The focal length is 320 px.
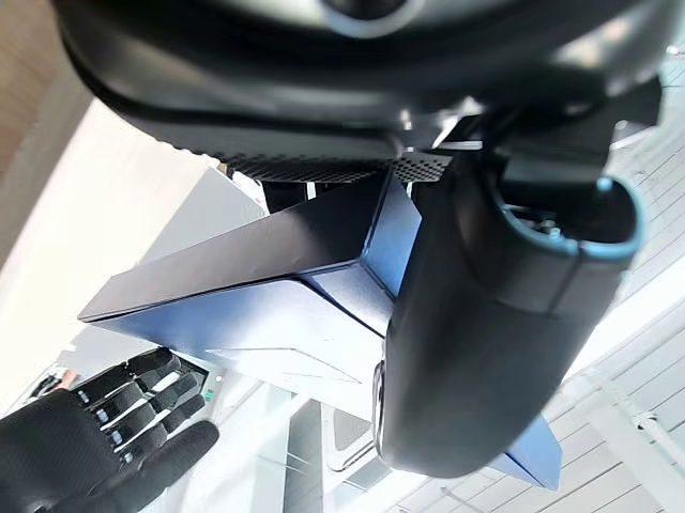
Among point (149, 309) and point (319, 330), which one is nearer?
point (319, 330)

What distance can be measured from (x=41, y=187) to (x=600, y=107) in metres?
0.237

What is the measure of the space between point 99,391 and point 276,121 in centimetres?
23.8

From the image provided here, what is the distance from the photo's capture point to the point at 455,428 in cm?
6.3

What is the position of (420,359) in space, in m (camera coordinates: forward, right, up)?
(0.062, 0.012, -0.017)

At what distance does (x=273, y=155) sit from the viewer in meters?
0.066

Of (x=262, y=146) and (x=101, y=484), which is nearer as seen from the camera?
(x=262, y=146)

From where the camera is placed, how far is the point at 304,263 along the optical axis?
0.082 meters

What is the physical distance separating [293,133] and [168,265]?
118mm

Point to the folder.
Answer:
(268,311)

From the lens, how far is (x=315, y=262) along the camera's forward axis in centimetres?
8.0

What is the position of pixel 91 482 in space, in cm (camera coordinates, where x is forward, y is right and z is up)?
(17.8, -15.1, -12.0)

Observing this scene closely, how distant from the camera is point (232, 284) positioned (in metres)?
0.098

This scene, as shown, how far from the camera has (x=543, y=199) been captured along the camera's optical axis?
0.050 m

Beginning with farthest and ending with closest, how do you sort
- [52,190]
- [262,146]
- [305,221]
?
[52,190] → [305,221] → [262,146]

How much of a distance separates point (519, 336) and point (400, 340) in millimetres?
25

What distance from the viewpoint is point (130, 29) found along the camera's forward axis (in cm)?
4.2

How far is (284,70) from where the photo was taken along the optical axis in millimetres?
45
